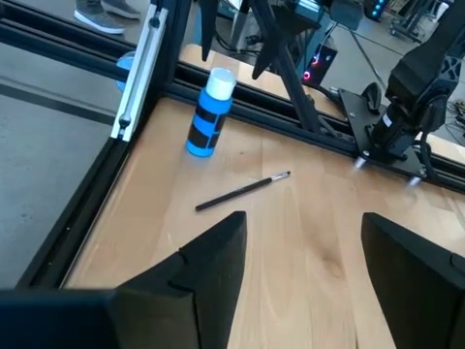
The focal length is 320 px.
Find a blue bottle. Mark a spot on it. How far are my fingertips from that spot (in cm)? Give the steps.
Where the fingertips would meet: pixel (308, 225), depth ≈ 10.9 cm
Blue bottle: pixel (214, 100), depth ≈ 31.6 cm
Ahead = object depth - fingertip depth = 31.6 - 10.9 = 20.7 cm
Right of the fingertips ≈ -7.5 cm
Down from the fingertips ≈ -9.0 cm
Total distance = sqrt(ahead^2 + right^2 + down^2) = sqrt(20.7^2 + (-7.5)^2 + (-9.0)^2) = 23.8 cm
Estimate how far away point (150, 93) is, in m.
0.403
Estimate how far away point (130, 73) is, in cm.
33.7
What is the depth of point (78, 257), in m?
0.237
